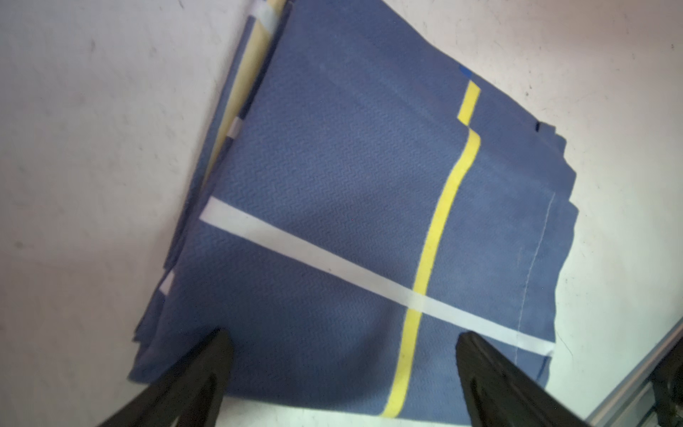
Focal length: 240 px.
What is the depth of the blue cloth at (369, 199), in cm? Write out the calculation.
Real size ~ 17.6 cm
Edges: (332, 409), (401, 19)
Apparent size = sqrt((401 - 332)**2 + (409 - 19)**2) = 396 px
Distance from the camera = focal length * real size / apparent size = 240 * 17.6 / 396 = 10.7 cm
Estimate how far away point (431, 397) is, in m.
0.124
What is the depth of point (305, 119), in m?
0.100
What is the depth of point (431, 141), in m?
0.123
